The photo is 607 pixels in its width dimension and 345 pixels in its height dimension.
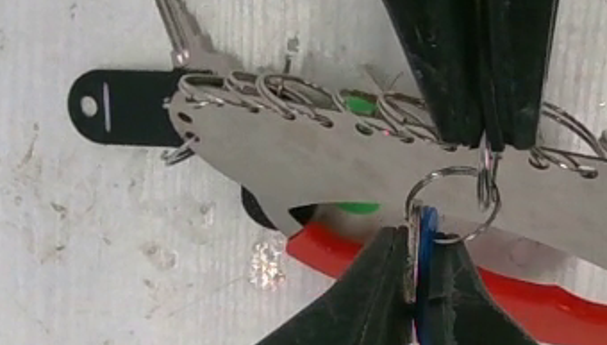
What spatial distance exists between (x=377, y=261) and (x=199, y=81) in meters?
0.104

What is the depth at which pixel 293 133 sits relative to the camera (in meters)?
0.204

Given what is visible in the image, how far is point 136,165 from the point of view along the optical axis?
0.244 meters

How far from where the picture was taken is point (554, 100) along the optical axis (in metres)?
0.229

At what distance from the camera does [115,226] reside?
248 mm

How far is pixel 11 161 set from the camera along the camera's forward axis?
247mm

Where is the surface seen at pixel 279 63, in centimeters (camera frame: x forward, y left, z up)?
(23.6, 0.6, 3.3)

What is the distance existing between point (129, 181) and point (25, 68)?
0.044 metres

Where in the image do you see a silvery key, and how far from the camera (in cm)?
(166, 8), 23.6 cm

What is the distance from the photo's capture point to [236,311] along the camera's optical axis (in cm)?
24.8

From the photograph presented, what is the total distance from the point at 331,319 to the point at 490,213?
0.079m

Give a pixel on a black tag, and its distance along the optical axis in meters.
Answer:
(111, 100), 0.239 meters

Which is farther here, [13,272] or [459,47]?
[13,272]

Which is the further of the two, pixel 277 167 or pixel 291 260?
pixel 291 260

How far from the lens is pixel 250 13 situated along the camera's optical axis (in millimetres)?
234

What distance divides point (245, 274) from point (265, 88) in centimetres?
6.6

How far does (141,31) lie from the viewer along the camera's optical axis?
23.8cm

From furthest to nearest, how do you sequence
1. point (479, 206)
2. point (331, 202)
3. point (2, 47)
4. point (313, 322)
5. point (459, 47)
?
point (2, 47) → point (331, 202) → point (479, 206) → point (459, 47) → point (313, 322)

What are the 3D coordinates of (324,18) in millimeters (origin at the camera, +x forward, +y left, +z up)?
(232, -7, 46)

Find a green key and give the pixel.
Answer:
[357, 102]

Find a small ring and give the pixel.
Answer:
[456, 201]

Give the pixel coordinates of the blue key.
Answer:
(427, 294)
